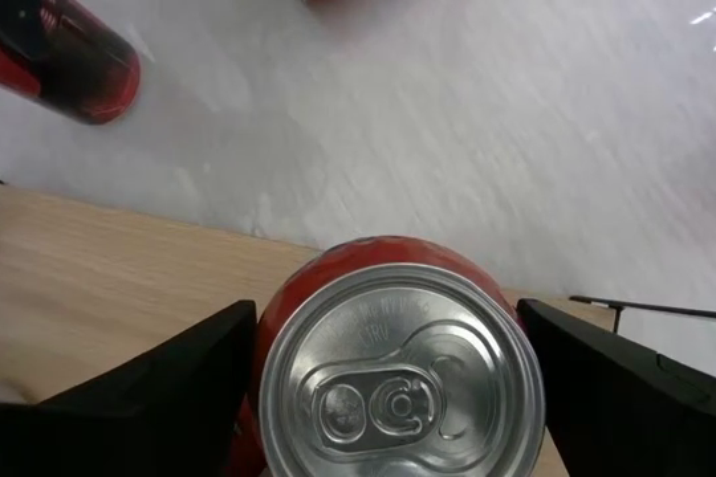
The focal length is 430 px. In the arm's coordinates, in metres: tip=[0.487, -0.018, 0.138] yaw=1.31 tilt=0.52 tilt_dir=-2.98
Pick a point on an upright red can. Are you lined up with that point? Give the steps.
Upright red can: pixel (397, 358)
Where the gripper would land: (380, 317)
Gap right in the image: about 0.007 m
Gap up in the image: about -0.006 m
Image right, in the arm's axes = (cos(yaw), sin(yaw)) = (cos(1.31), sin(1.31)) = (0.258, 0.966)
Image up, in the arm's axes = (-sin(yaw), cos(yaw)) = (-0.966, 0.258)
Move = gap right * image right + gap up * image up = 0.007 * (0.258, 0.966) + (-0.006) * (-0.966, 0.258) = (0.008, 0.005) m
Goal = tip + move = (0.487, -0.018) + (0.008, 0.005) = (0.495, -0.013) m
Length of the move = sqrt(0.008^2 + 0.005^2) = 0.009 m
Lined up (within 0.02 m)? 0.009 < 0.02, so yes
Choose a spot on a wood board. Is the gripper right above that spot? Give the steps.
Wood board: pixel (112, 280)
Where the gripper would land: (380, 317)
Gap right in the image: about -0.161 m
Gap up in the image: about 0.014 m
Image right, in the arm's axes = (cos(yaw), sin(yaw)) = (cos(1.31), sin(1.31)) = (0.258, 0.966)
Image up, in the arm's axes = (-sin(yaw), cos(yaw)) = (-0.966, 0.258)
Move = gap right * image right + gap up * image up = -0.161 * (0.258, 0.966) + 0.014 * (-0.966, 0.258) = (-0.055, -0.152) m
Goal = tip + move = (0.487, -0.018) + (-0.055, -0.152) = (0.432, -0.170) m
Length of the move = sqrt((-0.055)^2 + (-0.152)^2) = 0.162 m
Lined up (within 0.02 m)? 0.162 >= 0.02, so no
